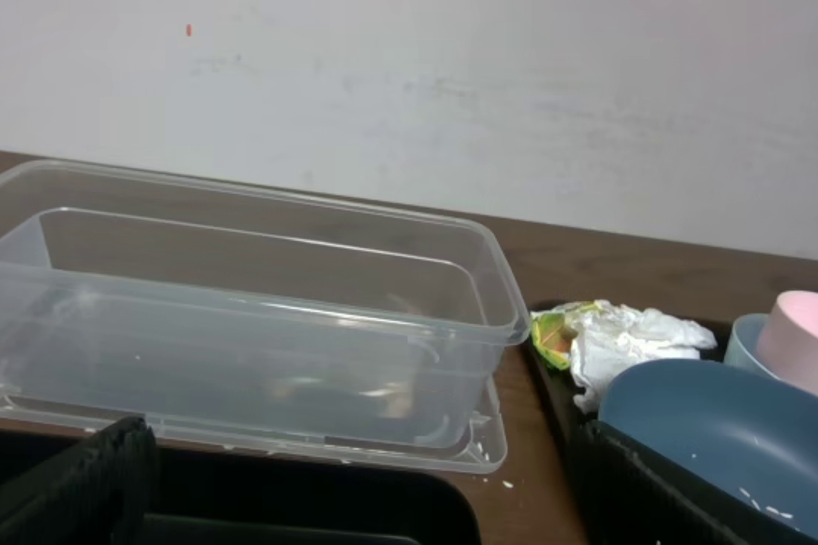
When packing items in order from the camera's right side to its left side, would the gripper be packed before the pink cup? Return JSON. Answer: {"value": "no"}
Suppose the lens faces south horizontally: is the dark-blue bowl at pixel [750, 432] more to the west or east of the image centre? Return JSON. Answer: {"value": "west"}
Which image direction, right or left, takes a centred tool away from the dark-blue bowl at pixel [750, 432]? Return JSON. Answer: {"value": "left"}
